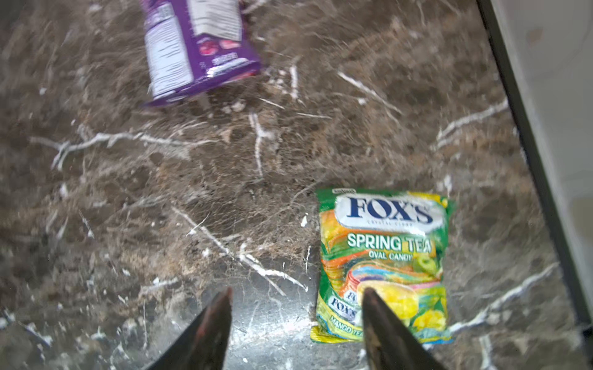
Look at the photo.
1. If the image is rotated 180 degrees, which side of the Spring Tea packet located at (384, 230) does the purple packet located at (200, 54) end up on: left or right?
right
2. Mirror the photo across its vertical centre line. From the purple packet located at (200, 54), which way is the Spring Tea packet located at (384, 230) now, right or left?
left
